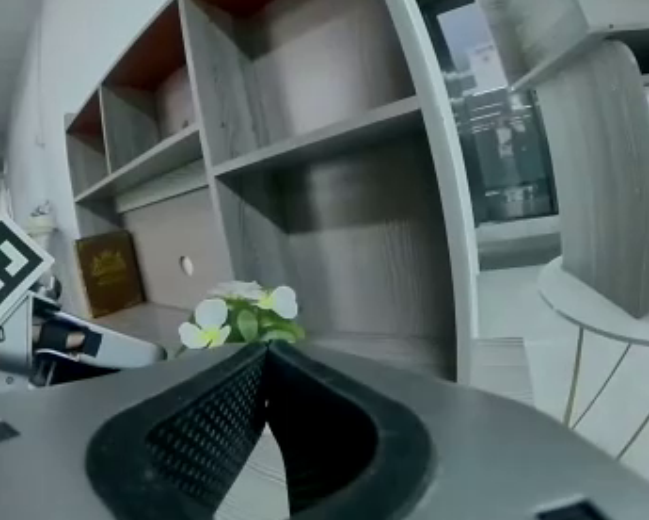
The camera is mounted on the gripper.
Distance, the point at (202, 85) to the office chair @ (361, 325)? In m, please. I can't see the office chair here.
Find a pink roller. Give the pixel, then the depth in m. I can't answer that: there isn't a pink roller in the photo.
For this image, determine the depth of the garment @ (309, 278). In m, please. No garment in view, so I can't say.
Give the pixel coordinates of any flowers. (239, 317)
